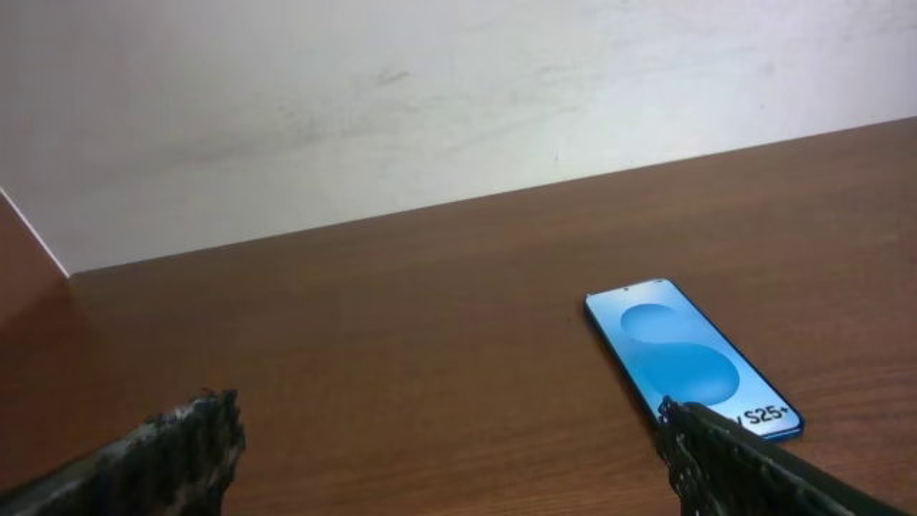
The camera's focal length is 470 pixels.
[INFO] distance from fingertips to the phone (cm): 26.4
